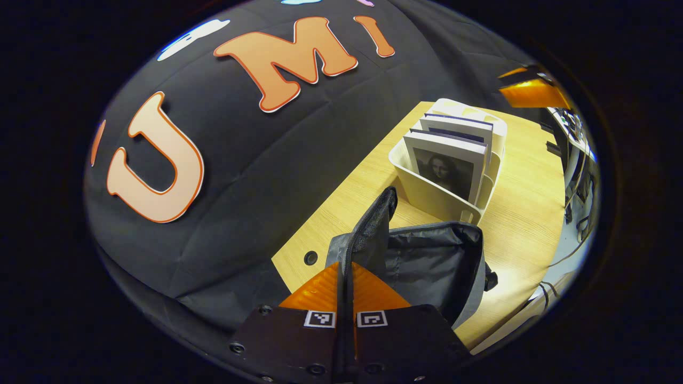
Taking depth into account, the spot at 259,177 and the white bookshelf rack at 432,194 are 43 cm apart.
The camera sees the spot at 311,301 at a depth of 8 cm.
Comparing the spot at 455,92 and the spot at 411,175, the smaller distance from the camera belongs to the spot at 411,175.
The 3D distance between the spot at 411,175 and the spot at 454,195 comes to 11 cm.
The camera depth at the spot at 346,190 is 66 cm.
The distance between the camera and the white bookshelf rack at 432,194 comes out to 34 cm.
The distance from the camera to the spot at 454,195 is 27 cm.
When the spot at 352,246 and the spot at 259,177 are compared by distance to the camera, the closer is the spot at 352,246.
